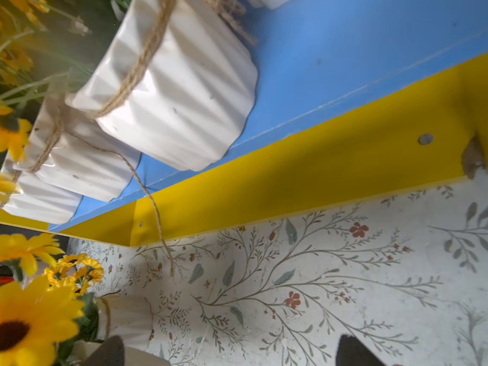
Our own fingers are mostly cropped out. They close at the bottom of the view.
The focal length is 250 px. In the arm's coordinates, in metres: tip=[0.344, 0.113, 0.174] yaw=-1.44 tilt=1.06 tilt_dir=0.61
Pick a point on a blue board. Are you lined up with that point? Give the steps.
Blue board: pixel (352, 42)
Spot straight below the gripper: (363, 339)
Gap right in the picture ≈ 0.059 m (measured in the arm's xy plane; from this camera angle, the point appears left of the landing spot)
Gap up in the picture ≈ 0.131 m
Picture right, in the arm's axes = (cos(yaw), sin(yaw)) = (cos(-1.44), sin(-1.44)) = (0.130, -0.991)
Picture up, in the arm's axes = (-sin(yaw), cos(yaw)) = (0.991, 0.130)
Move = gap right · picture right + gap up · picture up = 0.059 · (0.130, -0.991) + 0.131 · (0.991, 0.130) = (0.137, -0.041) m
New position = tip + move = (0.344, 0.113) + (0.137, -0.041) = (0.481, 0.072) m
Distance to move = √(0.137² + (-0.041)²) = 0.143 m
Lined up (within 0.02 m)? 0.143 ≥ 0.02, so no
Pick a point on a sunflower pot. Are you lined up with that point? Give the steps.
Sunflower pot: pixel (181, 115)
Spot straight below the gripper: (363, 339)
Gap right in the picture ≈ -0.020 m
Gap up in the picture ≈ 0.102 m
Picture right, in the arm's axes = (cos(yaw), sin(yaw)) = (cos(-1.44), sin(-1.44)) = (0.130, -0.991)
Picture up, in the arm's axes = (-sin(yaw), cos(yaw)) = (0.991, 0.130)
Move = gap right · picture right + gap up · picture up = -0.020 · (0.130, -0.991) + 0.102 · (0.991, 0.130) = (0.098, 0.033) m
New position = tip + move = (0.344, 0.113) + (0.098, 0.033) = (0.442, 0.146) m
Distance to move = √(0.098² + 0.033²) = 0.103 m
Lined up (within 0.02 m)? 0.103 ≥ 0.02, so no
